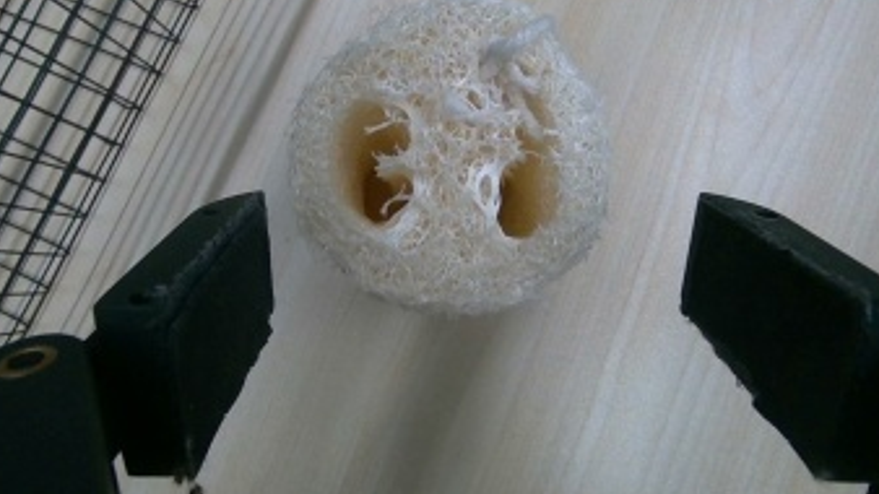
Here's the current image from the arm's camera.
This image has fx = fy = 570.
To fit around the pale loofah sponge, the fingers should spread 6 centimeters.
